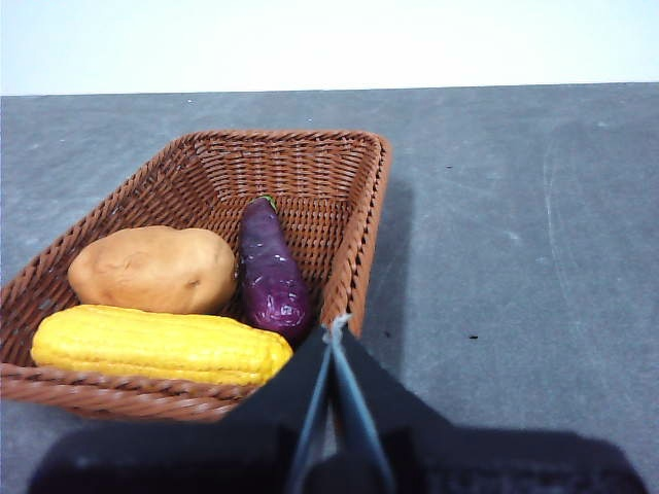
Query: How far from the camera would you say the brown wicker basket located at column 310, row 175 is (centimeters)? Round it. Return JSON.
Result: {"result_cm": 41}
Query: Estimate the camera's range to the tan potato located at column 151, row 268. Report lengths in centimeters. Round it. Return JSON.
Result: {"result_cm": 25}
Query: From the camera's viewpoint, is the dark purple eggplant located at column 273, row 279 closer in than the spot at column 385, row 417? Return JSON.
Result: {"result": false}
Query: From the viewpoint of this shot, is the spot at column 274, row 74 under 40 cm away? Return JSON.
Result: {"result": false}
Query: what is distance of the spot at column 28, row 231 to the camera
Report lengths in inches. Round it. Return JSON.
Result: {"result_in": 16}
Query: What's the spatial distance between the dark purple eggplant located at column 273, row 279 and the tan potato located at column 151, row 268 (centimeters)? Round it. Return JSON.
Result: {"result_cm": 6}
